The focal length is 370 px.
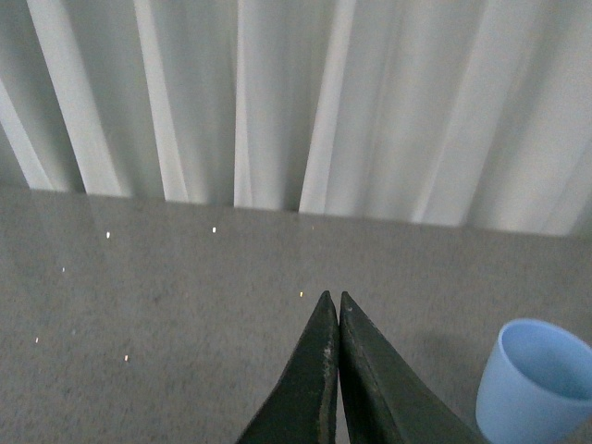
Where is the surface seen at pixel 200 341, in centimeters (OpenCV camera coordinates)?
(-10.7, 12.8, 41.3)

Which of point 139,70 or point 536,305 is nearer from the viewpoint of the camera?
point 536,305

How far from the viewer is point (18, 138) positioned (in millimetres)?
616

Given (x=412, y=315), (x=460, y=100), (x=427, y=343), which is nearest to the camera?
(x=427, y=343)

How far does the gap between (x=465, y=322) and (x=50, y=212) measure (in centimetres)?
67.9

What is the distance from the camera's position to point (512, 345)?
328mm

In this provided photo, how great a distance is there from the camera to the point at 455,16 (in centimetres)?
47.4

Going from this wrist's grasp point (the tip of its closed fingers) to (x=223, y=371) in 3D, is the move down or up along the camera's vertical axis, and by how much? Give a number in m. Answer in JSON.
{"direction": "down", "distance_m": 0.128}

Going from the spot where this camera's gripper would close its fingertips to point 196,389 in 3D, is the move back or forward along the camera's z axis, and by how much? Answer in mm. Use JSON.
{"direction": "forward", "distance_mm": 263}

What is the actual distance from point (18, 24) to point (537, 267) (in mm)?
851

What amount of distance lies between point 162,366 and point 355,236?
1.147 feet

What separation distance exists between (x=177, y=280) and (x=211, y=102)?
0.283 metres

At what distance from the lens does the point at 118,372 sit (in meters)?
0.377

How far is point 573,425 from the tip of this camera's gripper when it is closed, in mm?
299

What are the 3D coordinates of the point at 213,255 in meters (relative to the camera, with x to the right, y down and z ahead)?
(-0.123, 0.042, 0.549)

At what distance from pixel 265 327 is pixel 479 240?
39.3 centimetres

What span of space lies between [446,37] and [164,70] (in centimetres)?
39.0

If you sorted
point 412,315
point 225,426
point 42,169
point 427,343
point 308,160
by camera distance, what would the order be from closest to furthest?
point 225,426, point 427,343, point 412,315, point 308,160, point 42,169

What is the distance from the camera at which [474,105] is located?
0.531m

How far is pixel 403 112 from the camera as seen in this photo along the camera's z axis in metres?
0.557

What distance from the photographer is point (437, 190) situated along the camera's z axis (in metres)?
0.616

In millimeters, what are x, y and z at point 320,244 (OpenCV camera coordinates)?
(39, 27, 583)

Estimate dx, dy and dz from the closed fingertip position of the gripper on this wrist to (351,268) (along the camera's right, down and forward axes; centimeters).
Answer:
(7.1, 3.8, 43.3)

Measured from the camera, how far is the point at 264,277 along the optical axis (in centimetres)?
51.2

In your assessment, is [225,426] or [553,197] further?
[553,197]

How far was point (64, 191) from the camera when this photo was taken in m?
0.691

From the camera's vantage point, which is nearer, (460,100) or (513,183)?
(460,100)
